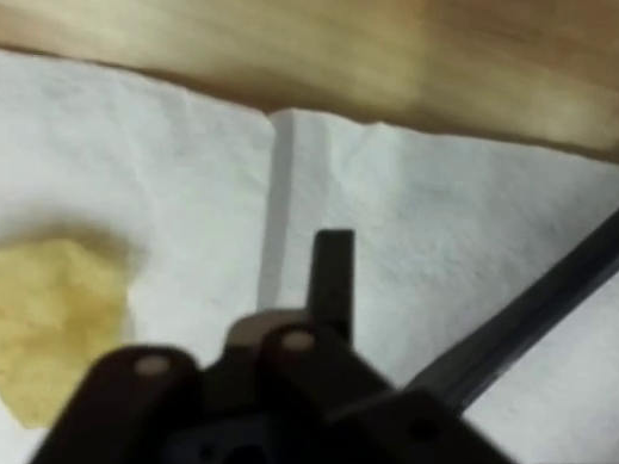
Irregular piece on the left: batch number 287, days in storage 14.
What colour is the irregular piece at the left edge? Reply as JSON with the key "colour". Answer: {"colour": "yellow"}
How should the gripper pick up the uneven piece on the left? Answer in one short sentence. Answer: Grip it gently by its edges, in case it is soft or breaks easily.
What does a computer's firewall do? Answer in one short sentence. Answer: It filters network traffic to block unwanted connections.
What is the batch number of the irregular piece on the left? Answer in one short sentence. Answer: Its batch number is 287.
Estimate the distance from the camera to the napkin located at (169, 192). (in cm) A rough figure will do. Answer: 20
Point (148, 313) or point (347, 352), which one's closer? Answer: point (347, 352)
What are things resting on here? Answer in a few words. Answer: White paper on a wooden surface
